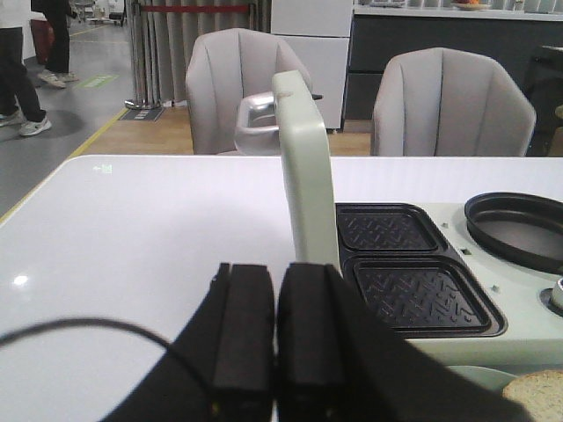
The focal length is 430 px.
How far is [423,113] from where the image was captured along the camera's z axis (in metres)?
1.36

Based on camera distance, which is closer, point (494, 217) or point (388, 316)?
point (388, 316)

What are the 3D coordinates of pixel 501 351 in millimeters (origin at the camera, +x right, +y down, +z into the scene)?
(191, 139, 378)

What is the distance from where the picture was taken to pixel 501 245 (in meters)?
0.47

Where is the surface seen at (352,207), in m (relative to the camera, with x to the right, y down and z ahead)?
(0.095, 0.022, 0.583)

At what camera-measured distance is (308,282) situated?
0.346 feet

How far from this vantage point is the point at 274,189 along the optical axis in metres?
0.76

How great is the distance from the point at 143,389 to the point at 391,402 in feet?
0.12

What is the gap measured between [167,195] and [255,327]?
2.165 ft

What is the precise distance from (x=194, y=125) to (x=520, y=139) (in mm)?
1066

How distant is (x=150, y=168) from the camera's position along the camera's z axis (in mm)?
820

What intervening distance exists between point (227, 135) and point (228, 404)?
1671 mm

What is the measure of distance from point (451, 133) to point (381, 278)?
105.4 cm

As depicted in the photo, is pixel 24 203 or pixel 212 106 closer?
pixel 24 203

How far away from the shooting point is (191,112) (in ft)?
5.11

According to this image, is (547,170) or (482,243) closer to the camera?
(482,243)

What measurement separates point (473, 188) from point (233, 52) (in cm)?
114.3

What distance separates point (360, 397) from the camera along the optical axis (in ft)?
0.23

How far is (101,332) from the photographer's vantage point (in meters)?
0.44

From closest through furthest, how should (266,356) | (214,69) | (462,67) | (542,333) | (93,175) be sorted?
(266,356) → (542,333) → (93,175) → (462,67) → (214,69)

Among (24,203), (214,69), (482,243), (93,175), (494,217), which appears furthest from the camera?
(214,69)

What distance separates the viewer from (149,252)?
57.0cm

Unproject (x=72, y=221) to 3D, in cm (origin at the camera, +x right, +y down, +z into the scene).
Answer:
(-30.7, 4.3, 63.6)
